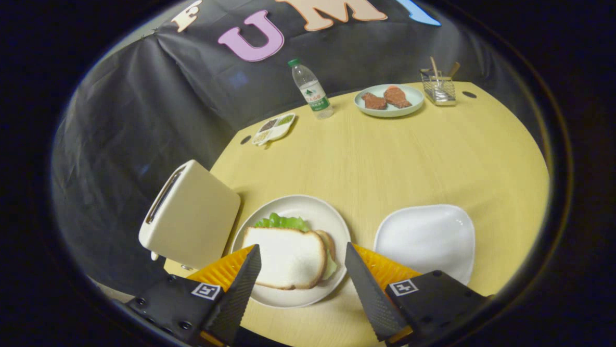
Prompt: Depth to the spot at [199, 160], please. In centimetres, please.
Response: About 78.1 cm.

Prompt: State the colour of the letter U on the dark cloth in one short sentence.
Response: The letter U is light purple.

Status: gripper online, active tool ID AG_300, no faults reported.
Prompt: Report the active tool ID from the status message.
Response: The tool ID is AG_300.

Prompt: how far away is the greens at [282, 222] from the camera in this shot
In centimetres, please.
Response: About 26.3 cm.

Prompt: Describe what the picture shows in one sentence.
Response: A gripper reaches over a light wooden table holding a sandwich on a plate, an empty white dish, a toaster, a plastic bottle and a plate of reddish-brown food, with a dark cloth and big letters behind.

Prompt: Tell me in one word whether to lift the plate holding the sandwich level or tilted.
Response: Level

